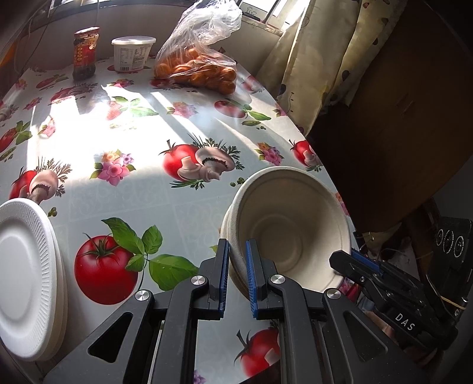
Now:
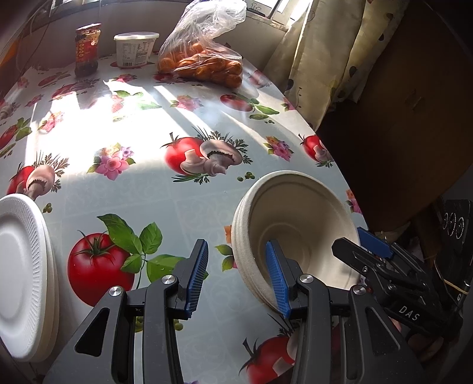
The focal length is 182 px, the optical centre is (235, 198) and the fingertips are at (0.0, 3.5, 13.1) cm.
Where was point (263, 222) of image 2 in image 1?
[254, 216]
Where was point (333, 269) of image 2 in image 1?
[324, 267]
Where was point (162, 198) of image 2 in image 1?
[161, 203]
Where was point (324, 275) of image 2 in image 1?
[311, 272]
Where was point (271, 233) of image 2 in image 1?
[262, 226]
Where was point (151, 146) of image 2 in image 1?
[150, 153]
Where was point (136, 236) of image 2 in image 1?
[138, 237]
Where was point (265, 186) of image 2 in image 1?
[256, 183]
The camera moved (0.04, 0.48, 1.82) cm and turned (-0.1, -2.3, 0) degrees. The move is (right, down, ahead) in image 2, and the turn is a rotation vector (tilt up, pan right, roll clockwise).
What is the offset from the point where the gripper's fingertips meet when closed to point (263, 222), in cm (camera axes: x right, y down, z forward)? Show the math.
In image 1: (254, 216)
Lens distortion: small
With the camera's turn undone = (254, 216) rotated by (0.1, 2.3, 0) degrees = (261, 216)
Disparity in y = 216 − 222 = -6 px, too small to triangulate
Estimated depth ≈ 16.8 cm
Right of the camera = (x − centre x) × depth / focal length = (263 − 235) × 16.8 / 182 = 2.6 cm
Down from the camera = (y − centre y) × depth / focal length = (222 − 198) × 16.8 / 182 = 2.2 cm
Offset = (right, down, depth) − fingertips = (2.6, 2.2, 16.8) − (0.0, 3.5, 13.1) = (2.6, -1.3, 3.7) cm
If I closed now, would that point be between the fingertips? no
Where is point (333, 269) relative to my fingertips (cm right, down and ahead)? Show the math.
In image 1: (324, 267)
Lens distortion: too large to triangulate
Estimated depth ≈ 15.1 cm
Right of the camera ≈ 9.7 cm
Down from the camera ≈ 7.0 cm
Offset = (right, down, depth) − fingertips = (9.7, 7.0, 15.1) − (0.0, 3.5, 13.1) = (9.7, 3.5, 2.0) cm
If I closed now, would that point be between the fingertips? no
